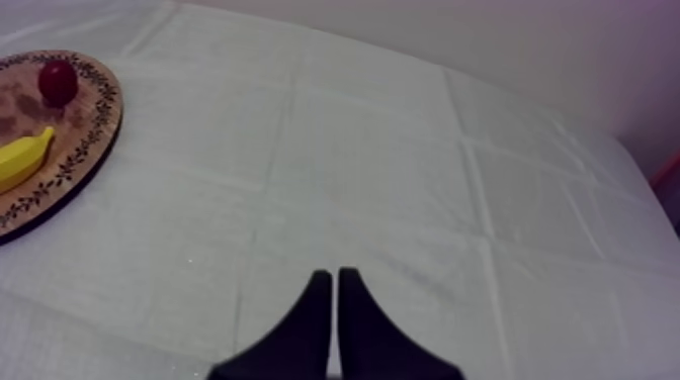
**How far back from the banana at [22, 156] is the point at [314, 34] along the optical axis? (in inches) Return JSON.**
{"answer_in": 12.5}

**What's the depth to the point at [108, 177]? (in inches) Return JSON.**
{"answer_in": 12.1}

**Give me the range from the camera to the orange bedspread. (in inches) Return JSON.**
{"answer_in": null}

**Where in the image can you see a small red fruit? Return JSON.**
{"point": [57, 80]}

